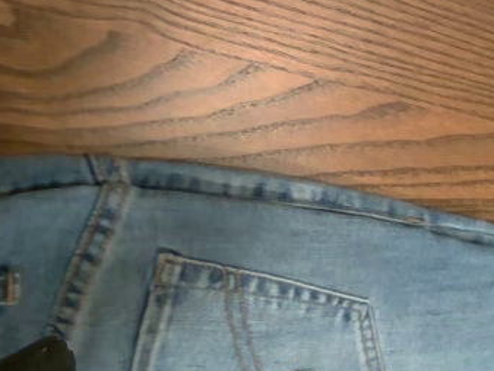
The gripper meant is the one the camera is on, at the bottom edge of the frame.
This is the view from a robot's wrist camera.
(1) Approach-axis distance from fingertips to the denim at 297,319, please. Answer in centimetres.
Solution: Roughly 13.0 cm
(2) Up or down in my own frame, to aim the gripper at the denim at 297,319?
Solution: Down
